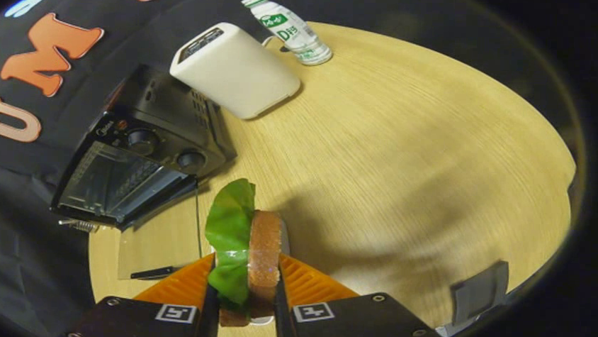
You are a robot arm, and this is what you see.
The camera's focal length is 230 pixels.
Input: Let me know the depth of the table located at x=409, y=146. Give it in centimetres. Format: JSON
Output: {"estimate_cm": 20.8}
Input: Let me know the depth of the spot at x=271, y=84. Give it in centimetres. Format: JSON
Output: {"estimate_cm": 29.4}
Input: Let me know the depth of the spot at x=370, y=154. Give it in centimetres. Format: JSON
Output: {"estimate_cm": 22.7}
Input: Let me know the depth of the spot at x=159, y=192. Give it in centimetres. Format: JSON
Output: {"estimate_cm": 32.8}
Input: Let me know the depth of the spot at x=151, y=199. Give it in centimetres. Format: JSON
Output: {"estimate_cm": 33.7}
